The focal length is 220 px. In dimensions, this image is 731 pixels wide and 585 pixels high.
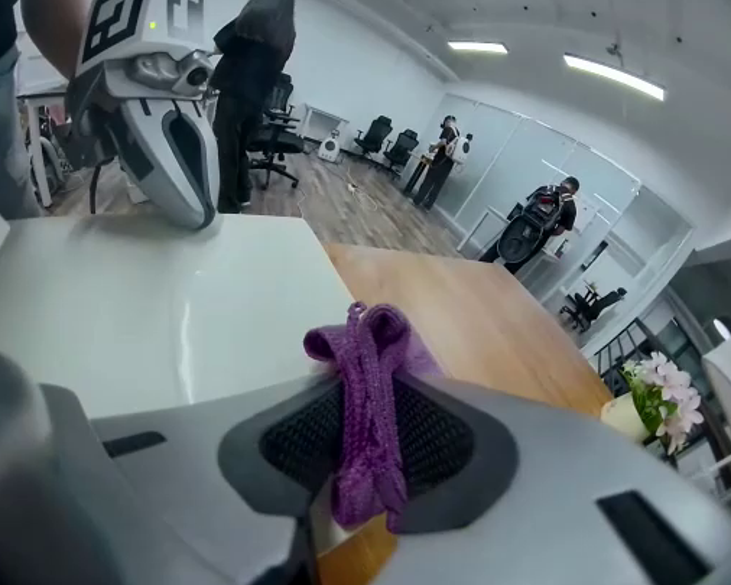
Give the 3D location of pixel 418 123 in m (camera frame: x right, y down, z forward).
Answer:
(1.157, -3.700, 3.875)

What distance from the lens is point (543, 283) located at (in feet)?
8.700

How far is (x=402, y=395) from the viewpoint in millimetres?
97

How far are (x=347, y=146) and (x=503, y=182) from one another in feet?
10.112

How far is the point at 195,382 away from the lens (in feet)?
0.286

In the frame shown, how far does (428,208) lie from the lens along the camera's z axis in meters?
3.723

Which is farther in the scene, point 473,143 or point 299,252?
point 473,143

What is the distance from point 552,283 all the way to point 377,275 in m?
3.500

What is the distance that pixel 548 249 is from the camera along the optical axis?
2.290 m

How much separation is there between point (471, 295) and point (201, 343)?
413 millimetres

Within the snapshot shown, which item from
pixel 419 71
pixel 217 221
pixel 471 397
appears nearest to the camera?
pixel 471 397

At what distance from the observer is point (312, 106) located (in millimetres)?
2957

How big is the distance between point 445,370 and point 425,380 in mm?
156

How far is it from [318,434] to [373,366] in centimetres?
3.8

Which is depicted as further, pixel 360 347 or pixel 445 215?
pixel 445 215

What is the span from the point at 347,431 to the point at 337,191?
2746 millimetres

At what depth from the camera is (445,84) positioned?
133.89 inches

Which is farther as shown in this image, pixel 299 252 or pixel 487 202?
pixel 487 202

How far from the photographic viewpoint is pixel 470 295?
39.1cm

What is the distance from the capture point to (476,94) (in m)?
3.004

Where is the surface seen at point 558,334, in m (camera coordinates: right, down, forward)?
(0.505, 0.124, 0.460)

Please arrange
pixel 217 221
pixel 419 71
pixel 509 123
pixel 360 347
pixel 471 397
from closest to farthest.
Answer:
pixel 471 397
pixel 360 347
pixel 217 221
pixel 509 123
pixel 419 71

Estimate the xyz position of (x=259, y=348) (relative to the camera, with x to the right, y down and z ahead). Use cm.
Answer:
(-5.8, 3.2, 11.4)
